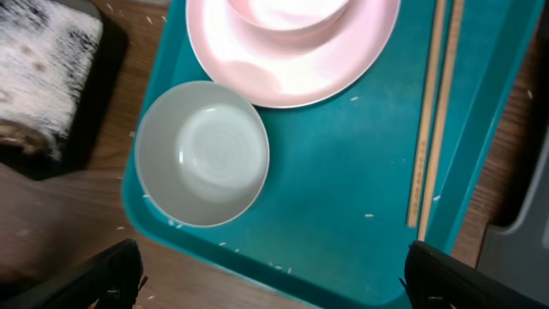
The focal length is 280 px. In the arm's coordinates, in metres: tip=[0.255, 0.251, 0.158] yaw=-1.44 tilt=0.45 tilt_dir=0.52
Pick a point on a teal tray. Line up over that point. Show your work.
Teal tray: at (341, 141)
Spot straight below the gripper: (305, 188)
Gap right in the image ≈ 0.033 m
Gap up in the image ≈ 0.043 m
Image right, in the arm's axes = (cos(yaw), sin(yaw)) = (cos(-1.44), sin(-1.44)) = (0.130, -0.991)
Image up, in the arm's axes = (-sin(yaw), cos(yaw)) = (0.991, 0.130)
Move = gap right * image right + gap up * image up = 0.033 * (0.130, -0.991) + 0.043 * (0.991, 0.130) = (0.047, -0.027) m
Goal = tip + move = (0.255, 0.251) + (0.047, -0.027) = (0.302, 0.224) m
Length of the move = sqrt(0.047^2 + (-0.027)^2) = 0.054 m
Lined up before moving (within 0.02 m)? 0.054 >= 0.02, so no
